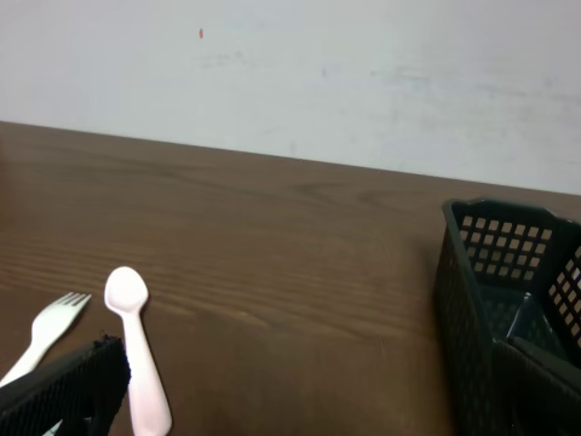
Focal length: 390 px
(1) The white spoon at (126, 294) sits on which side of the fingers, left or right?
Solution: Left.
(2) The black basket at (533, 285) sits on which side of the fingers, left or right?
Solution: Right.
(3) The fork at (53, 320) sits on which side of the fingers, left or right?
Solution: Left.
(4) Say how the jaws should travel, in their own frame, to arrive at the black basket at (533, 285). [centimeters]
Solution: Right: 22.2 centimeters, down: 15.3 centimeters, forward: 24.3 centimeters.
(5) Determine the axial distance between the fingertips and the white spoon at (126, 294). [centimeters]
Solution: About 19.3 centimeters.
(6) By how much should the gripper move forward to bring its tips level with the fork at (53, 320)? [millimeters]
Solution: About 161 millimeters.
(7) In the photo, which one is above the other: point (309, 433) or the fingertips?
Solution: The fingertips.
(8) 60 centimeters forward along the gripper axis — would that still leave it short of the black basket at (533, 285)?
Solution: No.
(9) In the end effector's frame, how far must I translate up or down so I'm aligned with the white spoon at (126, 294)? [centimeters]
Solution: Down: 12.8 centimeters.
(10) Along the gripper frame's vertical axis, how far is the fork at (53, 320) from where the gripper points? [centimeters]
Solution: Down: 12.7 centimeters.
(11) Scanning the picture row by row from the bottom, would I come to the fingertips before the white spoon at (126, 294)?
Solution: Yes.
